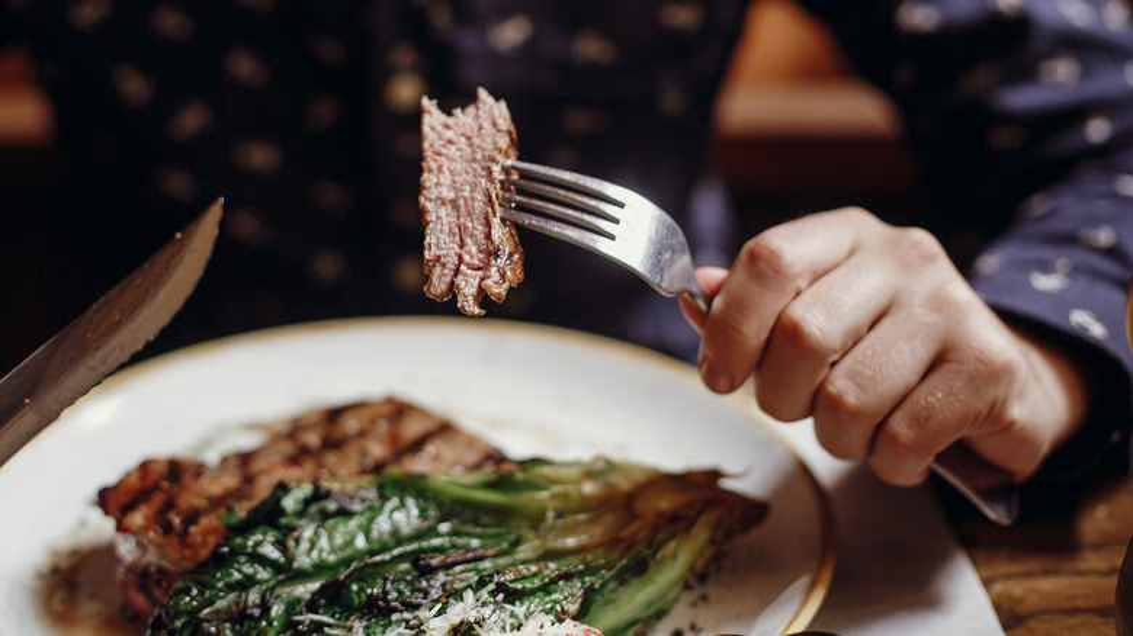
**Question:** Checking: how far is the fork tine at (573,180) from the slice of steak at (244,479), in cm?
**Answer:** approx 16cm

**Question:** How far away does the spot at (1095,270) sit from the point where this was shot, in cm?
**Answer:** It's roughly 41cm from the lens.

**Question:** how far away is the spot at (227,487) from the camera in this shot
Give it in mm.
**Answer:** About 355mm.

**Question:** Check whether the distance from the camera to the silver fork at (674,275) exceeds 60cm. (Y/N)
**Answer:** N.

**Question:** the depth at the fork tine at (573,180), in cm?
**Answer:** Maybe 31cm.

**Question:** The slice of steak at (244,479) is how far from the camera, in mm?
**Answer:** 361mm.

